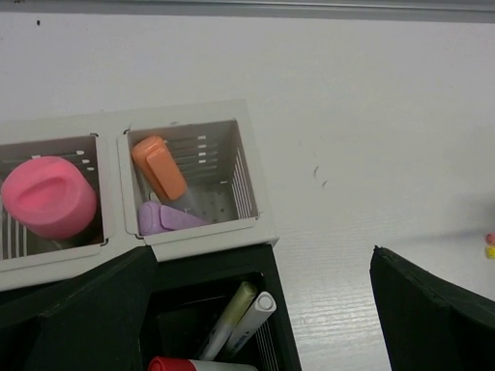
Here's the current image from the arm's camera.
- fingertip distance (the black organizer at (189,290)): 4.1 inches.
- Euclidean distance to the pink cap at (47,194) from fingertips: 5.2 inches.
- L/R of the adjoining white perforated bin at (209,138) w.r.t. gripper: Left.
- end effector tip to the white marker at (263,305) distance: 2.7 inches.
